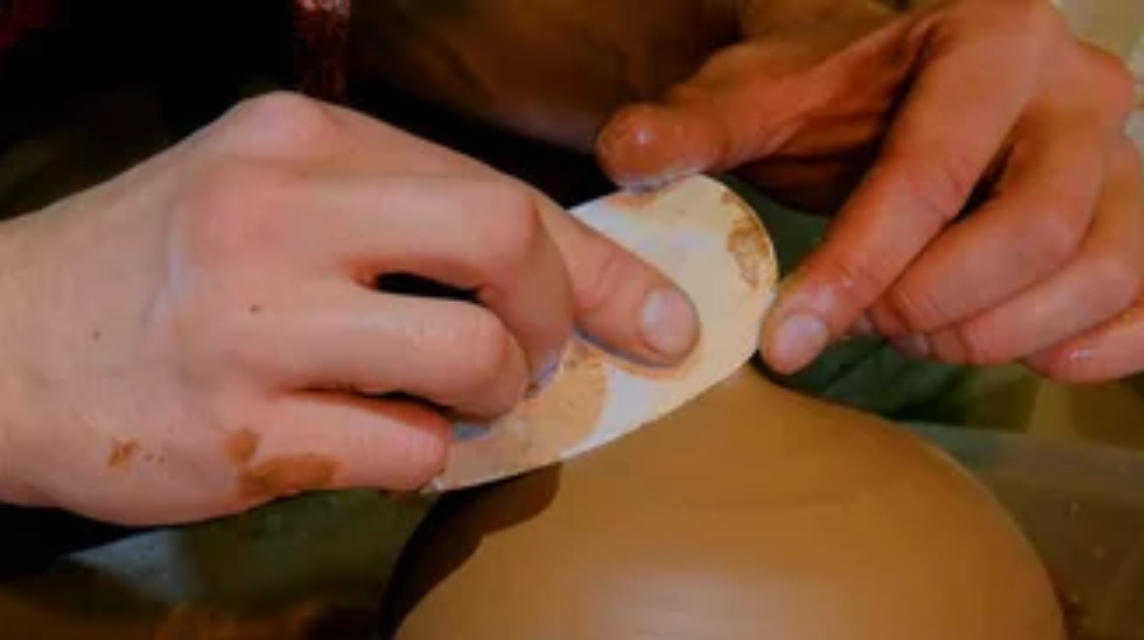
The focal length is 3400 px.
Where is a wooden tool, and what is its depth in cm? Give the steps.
Location: (613, 382)
Edges: (456, 487), (753, 211)
Apparent size = sqrt((753 - 456)^2 + (487 - 211)^2) = 405 px
True size ≈ 10.1 cm
Depth = focal length * true size / apparent size = 3400 * 10.1 / 405 = 84.8 cm
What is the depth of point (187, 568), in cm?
102.0
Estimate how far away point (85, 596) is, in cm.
99.3
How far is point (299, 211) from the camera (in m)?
0.748
